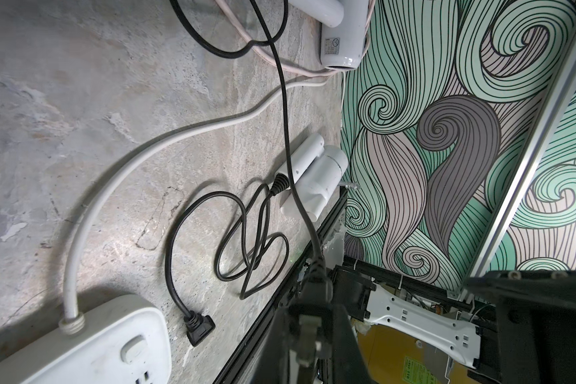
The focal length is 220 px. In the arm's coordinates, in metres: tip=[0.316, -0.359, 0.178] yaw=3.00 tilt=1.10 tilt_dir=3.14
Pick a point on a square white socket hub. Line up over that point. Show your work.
Square white socket hub: at (118, 351)
Going straight down, the gripper lands at: (310, 315)
Offset right in the picture ≈ -0.026 m
Offset up in the picture ≈ -0.077 m
Picture right, in the arm's axes = (cos(yaw), sin(yaw)) = (cos(3.00), sin(3.00)) = (-0.990, 0.141)
Picture up, in the arm's axes = (-sin(yaw), cos(yaw)) = (-0.141, -0.990)
Move = offset right × picture right + offset up × picture up = -0.026 × (-0.990, 0.141) + (-0.077) × (-0.141, -0.990) = (0.037, 0.073) m
Target = tip + move = (0.316, -0.359) + (0.037, 0.073) = (0.353, -0.286) m
Length of the move = √(0.037² + 0.073²) = 0.082 m
Already lined up (within 0.02 m)? 0.082 ≥ 0.02, so no
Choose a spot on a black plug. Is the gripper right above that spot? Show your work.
Black plug: at (200, 324)
Going straight down, the gripper lands at: (310, 315)
Offset right in the picture ≈ 0.042 m (as if seen from straight overhead; perspective puts the point's pixel left of the landing spot)
Offset up in the picture ≈ -0.128 m
Picture right, in the arm's axes = (cos(yaw), sin(yaw)) = (cos(3.00), sin(3.00)) = (-0.990, 0.141)
Picture up, in the arm's axes = (-sin(yaw), cos(yaw)) = (-0.141, -0.990)
Move = offset right × picture right + offset up × picture up = 0.042 × (-0.990, 0.141) + (-0.128) × (-0.141, -0.990) = (-0.024, 0.133) m
Target = tip + move = (0.316, -0.359) + (-0.024, 0.133) = (0.292, -0.226) m
Length of the move = √((-0.024)² + 0.133²) = 0.135 m
Lined up (within 0.02 m)? 0.135 ≥ 0.02, so no
